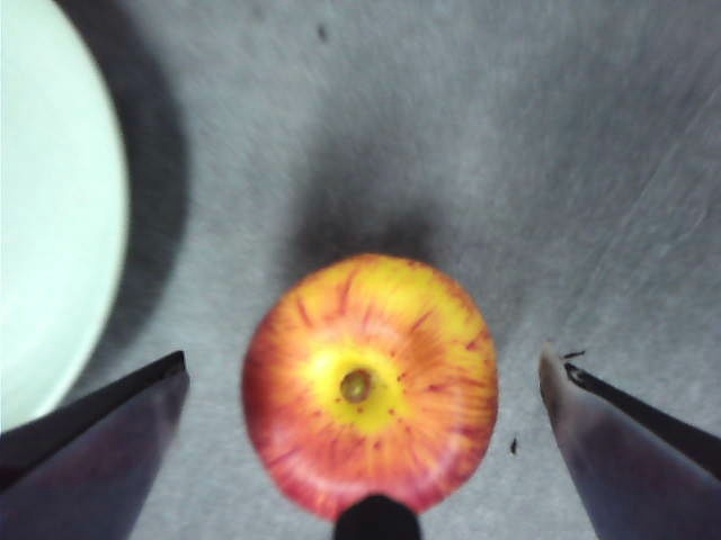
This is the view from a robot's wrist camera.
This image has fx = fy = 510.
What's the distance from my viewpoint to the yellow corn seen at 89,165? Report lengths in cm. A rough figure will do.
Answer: I'd need a view that shows the yellow corn, and this one doesn't.
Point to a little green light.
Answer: I can't spot any little green light.
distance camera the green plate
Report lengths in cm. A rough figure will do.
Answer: 18 centimetres
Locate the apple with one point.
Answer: 370,384
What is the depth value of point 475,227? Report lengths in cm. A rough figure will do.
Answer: 18 centimetres
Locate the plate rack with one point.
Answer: I can't find the plate rack in this picture.
